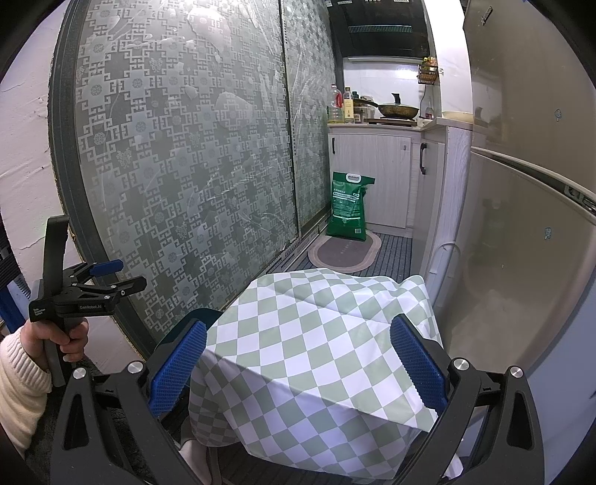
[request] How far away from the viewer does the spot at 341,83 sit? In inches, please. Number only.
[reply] 58.3
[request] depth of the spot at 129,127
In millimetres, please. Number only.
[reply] 356
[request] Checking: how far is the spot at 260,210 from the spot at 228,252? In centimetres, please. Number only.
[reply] 23.2
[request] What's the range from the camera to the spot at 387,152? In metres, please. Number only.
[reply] 1.224
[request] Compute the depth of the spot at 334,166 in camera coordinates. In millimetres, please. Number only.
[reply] 1425
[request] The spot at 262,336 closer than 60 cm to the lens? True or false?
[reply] True.
